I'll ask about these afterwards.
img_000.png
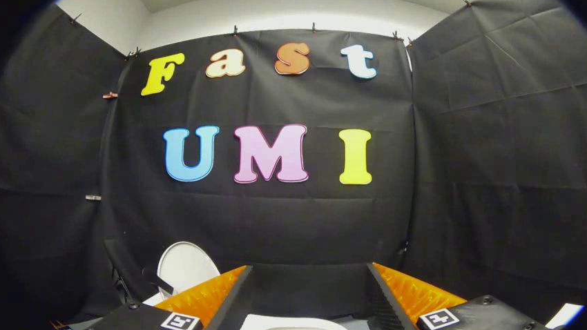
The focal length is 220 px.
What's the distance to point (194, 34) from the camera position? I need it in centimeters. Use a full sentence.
The estimated depth of point (194, 34) from the camera is 122.8 centimeters.
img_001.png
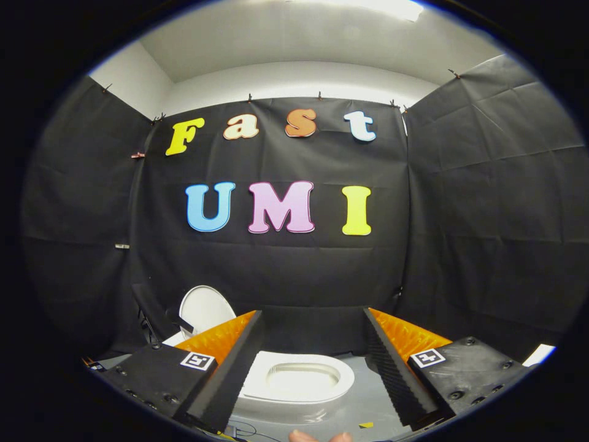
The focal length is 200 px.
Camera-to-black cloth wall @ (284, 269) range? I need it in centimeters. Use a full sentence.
Looking through the camera, the black cloth wall @ (284, 269) is about 106.6 centimeters away.
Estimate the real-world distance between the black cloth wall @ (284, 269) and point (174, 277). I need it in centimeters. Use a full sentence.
distance from the black cloth wall @ (284, 269) to point (174, 277) is roughly 77.2 centimeters
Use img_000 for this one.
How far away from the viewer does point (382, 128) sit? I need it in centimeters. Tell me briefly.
Along the camera's viewing axis, point (382, 128) is 108.3 centimeters out.
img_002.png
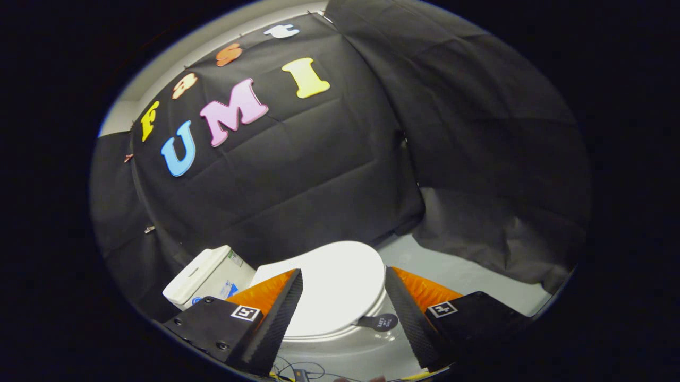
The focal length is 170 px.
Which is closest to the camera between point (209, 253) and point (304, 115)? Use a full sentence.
Of point (304, 115) and point (209, 253), the one nearer the lens is point (209, 253).
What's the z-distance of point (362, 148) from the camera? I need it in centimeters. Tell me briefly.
Point (362, 148) appears at a camera distance of 86.1 centimeters.
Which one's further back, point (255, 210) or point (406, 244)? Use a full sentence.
Of the two, point (255, 210) and point (406, 244), the farther is point (406, 244).
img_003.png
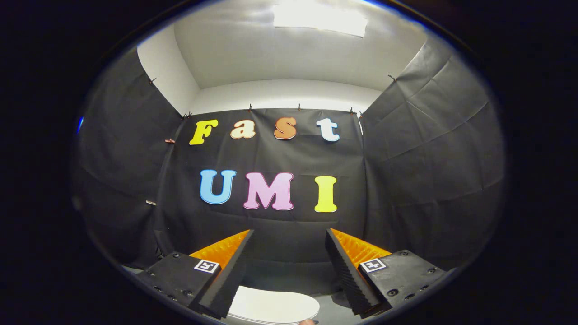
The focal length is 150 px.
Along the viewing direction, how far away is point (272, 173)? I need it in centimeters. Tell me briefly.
The distance between the lens and point (272, 173) is 109.6 centimeters.
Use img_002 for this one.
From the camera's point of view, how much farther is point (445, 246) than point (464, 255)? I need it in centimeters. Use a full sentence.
The distance from the camera to point (445, 246) minus the distance to point (464, 255) comes out to 13.4 centimeters.
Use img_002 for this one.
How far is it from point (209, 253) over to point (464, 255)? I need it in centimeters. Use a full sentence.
The segment joining point (209, 253) and point (464, 255) has a length of 134.5 centimeters.
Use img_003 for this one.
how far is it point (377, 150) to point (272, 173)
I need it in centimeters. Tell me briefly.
Point (377, 150) and point (272, 173) sit about 84.6 centimeters from each other.
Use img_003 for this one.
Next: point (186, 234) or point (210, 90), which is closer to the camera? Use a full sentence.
In the depth comparison of point (186, 234) and point (210, 90), the closer one is point (186, 234).
